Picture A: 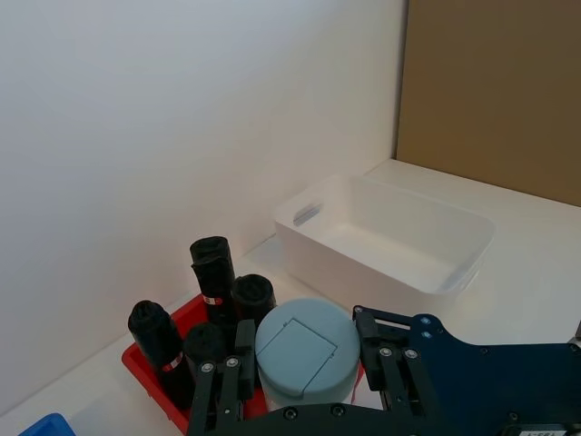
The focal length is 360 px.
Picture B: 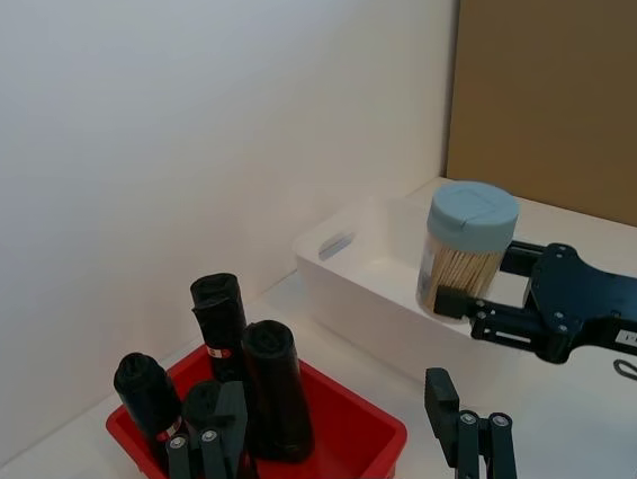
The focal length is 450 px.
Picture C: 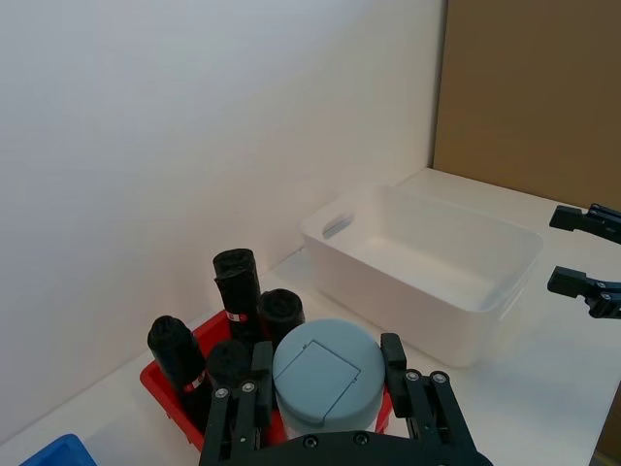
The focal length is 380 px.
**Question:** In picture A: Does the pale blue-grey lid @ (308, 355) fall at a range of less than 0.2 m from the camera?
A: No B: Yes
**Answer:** B

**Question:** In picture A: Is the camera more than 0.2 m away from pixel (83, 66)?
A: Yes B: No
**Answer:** A

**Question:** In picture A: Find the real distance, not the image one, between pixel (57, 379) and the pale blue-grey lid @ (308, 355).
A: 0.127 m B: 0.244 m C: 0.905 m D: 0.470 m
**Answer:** D

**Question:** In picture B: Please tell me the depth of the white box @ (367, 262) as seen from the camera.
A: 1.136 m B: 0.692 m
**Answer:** B

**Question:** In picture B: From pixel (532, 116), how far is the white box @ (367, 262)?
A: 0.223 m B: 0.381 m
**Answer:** B

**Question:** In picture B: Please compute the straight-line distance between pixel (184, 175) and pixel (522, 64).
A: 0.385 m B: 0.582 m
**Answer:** B

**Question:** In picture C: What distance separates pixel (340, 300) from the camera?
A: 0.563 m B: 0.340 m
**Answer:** A

